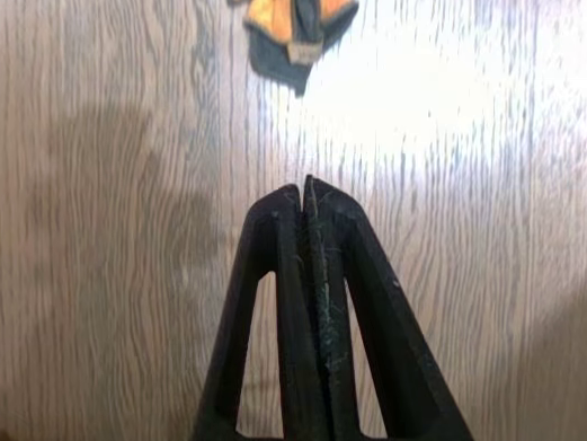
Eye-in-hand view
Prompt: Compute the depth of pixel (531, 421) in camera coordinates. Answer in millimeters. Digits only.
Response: 633

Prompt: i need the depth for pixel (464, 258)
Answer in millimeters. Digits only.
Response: 609

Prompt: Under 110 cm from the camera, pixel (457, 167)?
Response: Yes.

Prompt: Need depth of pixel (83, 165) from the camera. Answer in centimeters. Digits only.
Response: 57.6

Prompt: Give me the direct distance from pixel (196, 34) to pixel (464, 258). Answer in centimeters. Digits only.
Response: 28.8

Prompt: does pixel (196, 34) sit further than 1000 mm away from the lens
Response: No.

